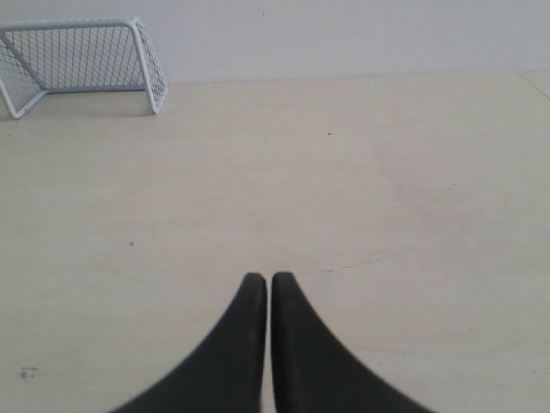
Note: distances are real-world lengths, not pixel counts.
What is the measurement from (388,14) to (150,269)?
47.6cm

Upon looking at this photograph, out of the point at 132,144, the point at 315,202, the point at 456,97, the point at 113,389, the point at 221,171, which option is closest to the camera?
the point at 113,389

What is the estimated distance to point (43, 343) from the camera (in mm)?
308

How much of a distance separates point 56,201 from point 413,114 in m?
0.44

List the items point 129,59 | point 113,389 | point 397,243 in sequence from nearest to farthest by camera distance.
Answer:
1. point 113,389
2. point 397,243
3. point 129,59

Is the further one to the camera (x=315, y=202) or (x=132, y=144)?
(x=132, y=144)

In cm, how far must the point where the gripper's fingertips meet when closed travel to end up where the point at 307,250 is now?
25.2

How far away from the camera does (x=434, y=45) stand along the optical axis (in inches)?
24.77

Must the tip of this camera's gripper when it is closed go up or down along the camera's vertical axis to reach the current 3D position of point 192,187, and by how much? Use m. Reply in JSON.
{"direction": "up", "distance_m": 0.033}

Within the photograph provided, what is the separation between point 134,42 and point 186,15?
11.3cm

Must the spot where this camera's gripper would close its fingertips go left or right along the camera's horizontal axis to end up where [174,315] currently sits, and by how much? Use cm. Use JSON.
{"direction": "left", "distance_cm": 7.5}

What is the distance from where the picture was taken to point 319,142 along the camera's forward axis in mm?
513

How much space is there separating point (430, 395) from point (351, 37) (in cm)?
49.9

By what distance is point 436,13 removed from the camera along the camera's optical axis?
60.0 cm

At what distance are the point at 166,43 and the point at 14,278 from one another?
402 mm

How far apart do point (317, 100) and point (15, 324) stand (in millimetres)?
446

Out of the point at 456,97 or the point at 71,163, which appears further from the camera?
the point at 456,97

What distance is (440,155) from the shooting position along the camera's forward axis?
47.8 cm

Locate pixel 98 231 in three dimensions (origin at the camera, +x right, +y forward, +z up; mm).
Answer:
(-165, 400, -41)

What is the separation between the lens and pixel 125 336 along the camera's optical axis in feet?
1.02

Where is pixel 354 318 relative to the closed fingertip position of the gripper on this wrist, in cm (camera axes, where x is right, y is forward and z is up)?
(6.0, 19.3, -6.4)

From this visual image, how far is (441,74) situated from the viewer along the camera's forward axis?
0.66m

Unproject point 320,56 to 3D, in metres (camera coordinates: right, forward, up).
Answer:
(0.071, 0.641, 0.199)

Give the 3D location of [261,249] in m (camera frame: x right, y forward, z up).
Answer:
(-0.011, 0.373, -0.053)

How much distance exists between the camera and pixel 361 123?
21.47 inches

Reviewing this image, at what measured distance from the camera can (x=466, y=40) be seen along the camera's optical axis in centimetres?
62.4

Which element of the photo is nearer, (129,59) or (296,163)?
(296,163)
